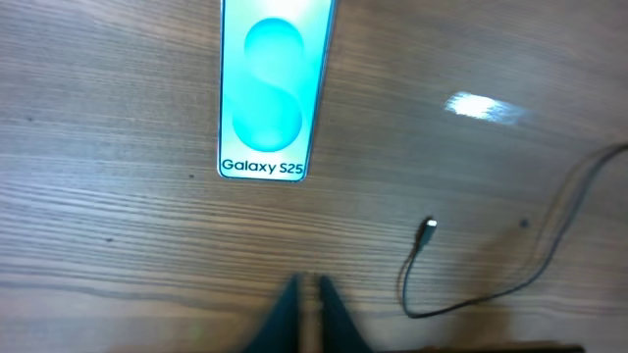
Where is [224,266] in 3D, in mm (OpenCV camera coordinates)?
(-88, 87, 310)

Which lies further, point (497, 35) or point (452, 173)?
point (452, 173)

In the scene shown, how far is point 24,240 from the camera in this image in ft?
0.85

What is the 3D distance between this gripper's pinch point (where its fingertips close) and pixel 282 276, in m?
0.25

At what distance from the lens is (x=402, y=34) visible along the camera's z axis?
230 millimetres

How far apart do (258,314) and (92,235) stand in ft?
0.61

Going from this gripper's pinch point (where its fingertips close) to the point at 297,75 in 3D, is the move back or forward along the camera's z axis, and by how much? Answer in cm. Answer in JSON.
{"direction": "forward", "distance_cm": 13.0}

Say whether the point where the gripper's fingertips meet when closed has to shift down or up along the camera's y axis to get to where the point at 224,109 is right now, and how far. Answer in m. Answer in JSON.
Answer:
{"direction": "up", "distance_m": 0.083}

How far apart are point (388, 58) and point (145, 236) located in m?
0.25

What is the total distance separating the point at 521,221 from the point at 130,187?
394 mm

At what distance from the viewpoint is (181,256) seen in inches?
11.61

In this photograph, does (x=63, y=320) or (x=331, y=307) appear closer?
(x=331, y=307)

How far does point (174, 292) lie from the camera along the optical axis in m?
0.32

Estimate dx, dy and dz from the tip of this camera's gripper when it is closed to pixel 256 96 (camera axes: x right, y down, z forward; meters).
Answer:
(-0.040, -0.091, 0.131)

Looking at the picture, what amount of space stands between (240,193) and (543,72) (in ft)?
0.91

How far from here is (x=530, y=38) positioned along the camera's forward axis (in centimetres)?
24.9

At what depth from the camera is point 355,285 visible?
35.8 cm

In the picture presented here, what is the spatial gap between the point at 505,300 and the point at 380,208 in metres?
0.27

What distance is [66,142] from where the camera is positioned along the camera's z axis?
227 mm

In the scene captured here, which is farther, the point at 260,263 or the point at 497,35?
the point at 260,263

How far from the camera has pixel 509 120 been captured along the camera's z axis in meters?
0.28

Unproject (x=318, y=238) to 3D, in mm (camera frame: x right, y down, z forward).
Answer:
(4, 61, 314)

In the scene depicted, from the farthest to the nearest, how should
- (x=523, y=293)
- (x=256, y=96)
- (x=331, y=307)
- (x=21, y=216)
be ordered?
(x=523, y=293), (x=21, y=216), (x=256, y=96), (x=331, y=307)

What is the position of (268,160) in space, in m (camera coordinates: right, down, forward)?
(-0.037, -0.014, 0.253)

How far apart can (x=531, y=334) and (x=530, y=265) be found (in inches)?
6.90

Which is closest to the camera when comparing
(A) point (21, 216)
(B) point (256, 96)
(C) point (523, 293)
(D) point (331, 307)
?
(D) point (331, 307)

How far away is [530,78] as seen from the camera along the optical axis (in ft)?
0.87
